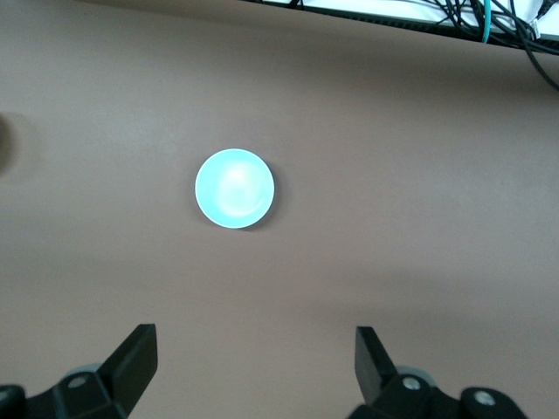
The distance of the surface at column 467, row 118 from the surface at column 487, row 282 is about 27.4 cm.
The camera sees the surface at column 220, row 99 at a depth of 55.2 cm.
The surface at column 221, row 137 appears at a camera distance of 55.5 cm.
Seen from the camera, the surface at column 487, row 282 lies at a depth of 55.8 cm.
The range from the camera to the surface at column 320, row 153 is 55.4 cm.
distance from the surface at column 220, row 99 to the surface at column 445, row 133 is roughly 37.2 cm
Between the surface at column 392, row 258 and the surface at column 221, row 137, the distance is 34.6 cm.
